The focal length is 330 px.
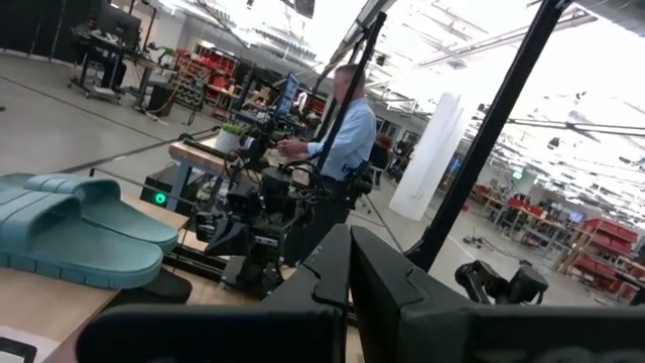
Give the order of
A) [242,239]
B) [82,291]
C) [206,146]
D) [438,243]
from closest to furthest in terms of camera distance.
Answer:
1. [82,291]
2. [242,239]
3. [438,243]
4. [206,146]

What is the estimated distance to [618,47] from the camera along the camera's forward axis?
301.6cm

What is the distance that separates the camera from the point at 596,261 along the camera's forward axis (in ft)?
14.30

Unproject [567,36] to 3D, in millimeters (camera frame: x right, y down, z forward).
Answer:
(2380, -1443, 3161)

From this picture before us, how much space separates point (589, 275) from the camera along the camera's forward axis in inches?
172.94

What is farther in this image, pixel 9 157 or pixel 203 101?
pixel 203 101

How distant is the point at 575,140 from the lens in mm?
4417

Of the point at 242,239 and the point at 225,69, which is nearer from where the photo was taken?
the point at 242,239

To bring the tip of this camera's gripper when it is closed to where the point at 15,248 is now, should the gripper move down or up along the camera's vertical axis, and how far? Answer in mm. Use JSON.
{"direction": "down", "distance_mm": 51}

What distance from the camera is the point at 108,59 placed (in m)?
4.63

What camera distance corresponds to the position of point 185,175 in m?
1.80

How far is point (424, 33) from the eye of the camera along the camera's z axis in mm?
4599

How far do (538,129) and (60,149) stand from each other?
18.489 ft

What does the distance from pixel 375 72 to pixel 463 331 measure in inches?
204.24

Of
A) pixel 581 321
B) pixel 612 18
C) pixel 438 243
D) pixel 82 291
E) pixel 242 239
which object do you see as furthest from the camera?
pixel 612 18

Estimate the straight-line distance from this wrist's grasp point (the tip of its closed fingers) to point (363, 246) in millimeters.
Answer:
24

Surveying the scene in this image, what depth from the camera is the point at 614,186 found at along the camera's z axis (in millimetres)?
4356

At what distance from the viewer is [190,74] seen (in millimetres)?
4742

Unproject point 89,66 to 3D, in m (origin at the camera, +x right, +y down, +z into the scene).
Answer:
(-3.387, -1.693, 4.628)

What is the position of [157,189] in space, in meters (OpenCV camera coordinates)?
(-1.045, 0.031, 2.024)

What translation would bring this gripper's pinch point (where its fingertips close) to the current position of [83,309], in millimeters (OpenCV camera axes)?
(-275, 117, 243)

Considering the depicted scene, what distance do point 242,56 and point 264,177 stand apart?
461.7 cm

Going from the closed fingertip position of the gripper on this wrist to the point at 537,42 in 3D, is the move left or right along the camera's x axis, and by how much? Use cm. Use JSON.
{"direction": "right", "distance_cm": 42.2}

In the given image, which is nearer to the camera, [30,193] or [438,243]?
[30,193]

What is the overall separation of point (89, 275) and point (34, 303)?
5.2 cm

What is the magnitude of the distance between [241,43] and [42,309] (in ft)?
16.19

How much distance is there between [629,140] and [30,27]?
794.3cm
